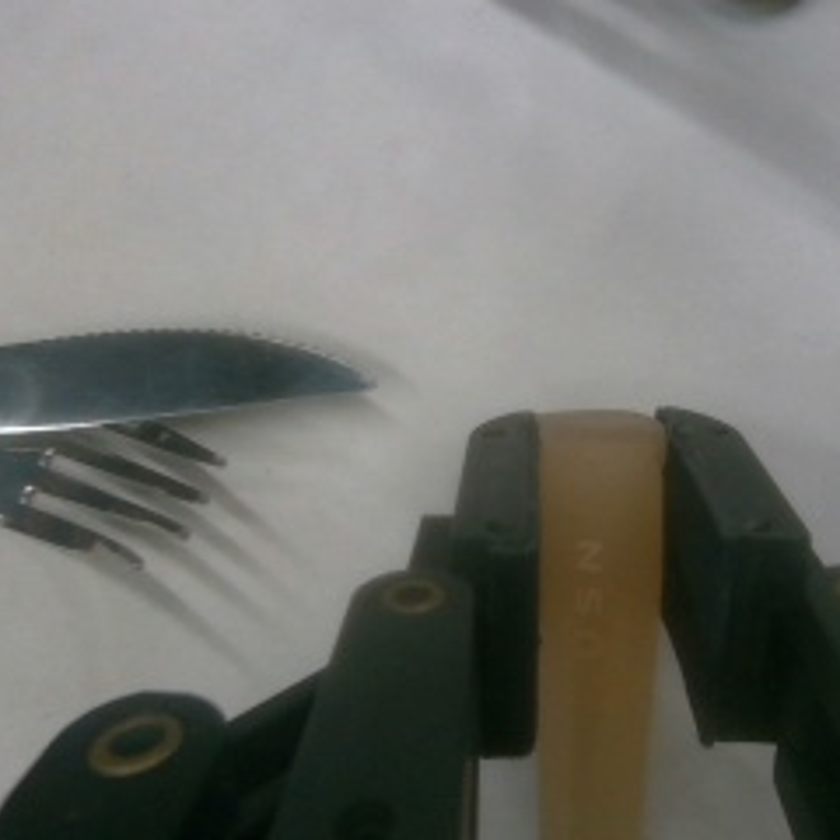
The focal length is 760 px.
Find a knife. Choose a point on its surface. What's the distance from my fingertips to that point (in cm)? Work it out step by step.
Where the fingertips would meet: pixel (591, 465), depth ≈ 11.2 cm
Knife: pixel (106, 376), depth ≈ 12.1 cm
Forward = object depth - fingertip depth = 12.1 - 11.2 = 0.9 cm
Right of the fingertips ≈ -7.7 cm
Down from the fingertips ≈ -1.4 cm
Straight-line distance = √(forward² + right² + down²) = √(0.9² + (-7.7)² + (-1.4)²) = 7.9 cm
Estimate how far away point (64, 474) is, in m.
0.122
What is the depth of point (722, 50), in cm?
13.9
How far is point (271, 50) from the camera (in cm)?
14.4
